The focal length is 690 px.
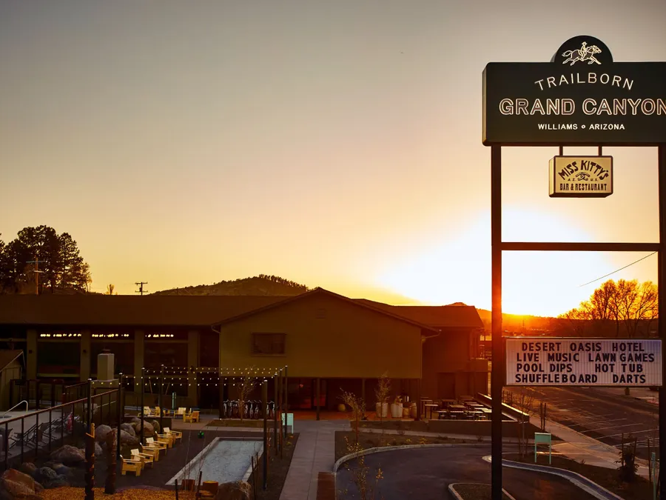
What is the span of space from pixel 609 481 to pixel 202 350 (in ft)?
88.7

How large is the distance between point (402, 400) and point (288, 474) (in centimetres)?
1793

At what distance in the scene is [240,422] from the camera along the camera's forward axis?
121 feet

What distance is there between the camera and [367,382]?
145 feet

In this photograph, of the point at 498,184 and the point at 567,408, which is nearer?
the point at 498,184

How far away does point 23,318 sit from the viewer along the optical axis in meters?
44.6

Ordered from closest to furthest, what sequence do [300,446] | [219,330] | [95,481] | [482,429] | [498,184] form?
[498,184]
[95,481]
[300,446]
[482,429]
[219,330]

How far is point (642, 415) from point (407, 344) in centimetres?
1831

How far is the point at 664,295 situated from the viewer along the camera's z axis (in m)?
18.3

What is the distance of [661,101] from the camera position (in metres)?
18.4

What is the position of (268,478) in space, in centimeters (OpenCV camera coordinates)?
(-224, 791, 2372)

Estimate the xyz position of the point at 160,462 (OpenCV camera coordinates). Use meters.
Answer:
(-6.68, 8.25, 26.45)

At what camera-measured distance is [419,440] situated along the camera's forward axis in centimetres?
3323

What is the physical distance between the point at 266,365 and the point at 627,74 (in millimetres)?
27778

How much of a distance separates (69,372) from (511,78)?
118 ft

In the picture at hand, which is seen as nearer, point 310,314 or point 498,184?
point 498,184

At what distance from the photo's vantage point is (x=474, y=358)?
1951 inches

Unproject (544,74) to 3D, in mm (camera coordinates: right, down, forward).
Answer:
(5476, -4553, 18150)

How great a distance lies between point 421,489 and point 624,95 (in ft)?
45.8

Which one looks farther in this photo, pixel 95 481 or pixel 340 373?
pixel 340 373

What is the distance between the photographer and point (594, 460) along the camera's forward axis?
2962 cm

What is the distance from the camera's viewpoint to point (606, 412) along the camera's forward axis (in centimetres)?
4875

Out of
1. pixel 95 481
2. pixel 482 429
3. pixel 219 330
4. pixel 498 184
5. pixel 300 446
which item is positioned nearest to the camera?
pixel 498 184
